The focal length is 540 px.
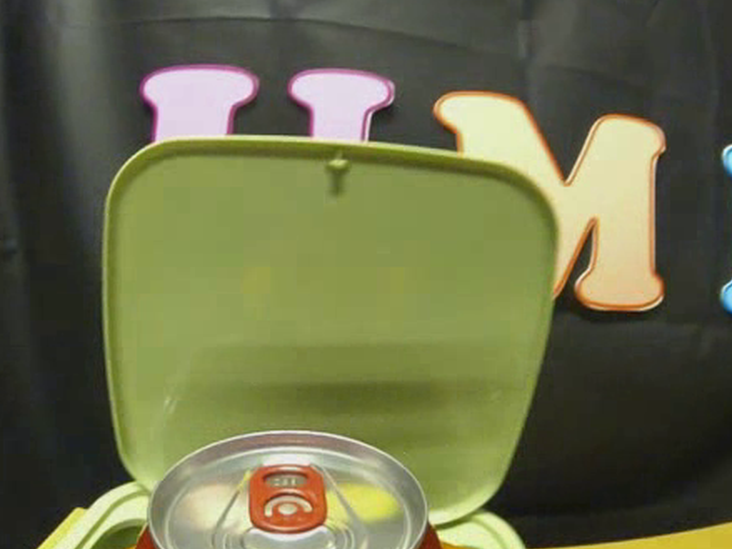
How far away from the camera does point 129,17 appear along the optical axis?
0.56m

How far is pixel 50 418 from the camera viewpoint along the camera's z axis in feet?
2.05

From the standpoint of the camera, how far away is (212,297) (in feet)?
0.65

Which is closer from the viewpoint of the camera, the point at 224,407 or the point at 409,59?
the point at 224,407

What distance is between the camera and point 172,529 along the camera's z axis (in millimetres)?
85

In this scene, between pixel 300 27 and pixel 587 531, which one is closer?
pixel 300 27

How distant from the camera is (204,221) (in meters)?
0.19

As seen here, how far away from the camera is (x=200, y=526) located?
87mm

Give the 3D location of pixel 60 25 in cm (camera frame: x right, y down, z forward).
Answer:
(-40.3, -39.6, 55.7)

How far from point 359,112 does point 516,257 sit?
437 mm

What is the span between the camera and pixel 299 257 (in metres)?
0.20

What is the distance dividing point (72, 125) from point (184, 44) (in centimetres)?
18.7

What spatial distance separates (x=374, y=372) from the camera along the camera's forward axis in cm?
21.2

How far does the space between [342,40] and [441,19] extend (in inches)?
5.29

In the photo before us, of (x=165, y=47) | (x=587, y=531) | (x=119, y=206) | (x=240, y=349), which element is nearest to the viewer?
(x=119, y=206)

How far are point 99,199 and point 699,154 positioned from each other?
2.671 feet

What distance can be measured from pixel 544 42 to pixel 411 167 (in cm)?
56.4

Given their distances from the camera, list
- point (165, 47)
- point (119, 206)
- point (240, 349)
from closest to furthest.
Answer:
1. point (119, 206)
2. point (240, 349)
3. point (165, 47)

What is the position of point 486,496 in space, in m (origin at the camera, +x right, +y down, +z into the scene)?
(0.061, 0.120, 0.230)

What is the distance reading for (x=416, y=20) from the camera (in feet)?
1.95

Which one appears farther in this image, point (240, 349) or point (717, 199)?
point (717, 199)

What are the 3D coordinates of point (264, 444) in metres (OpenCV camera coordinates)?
(-0.022, 0.043, 0.109)

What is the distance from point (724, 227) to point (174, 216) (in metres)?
0.74
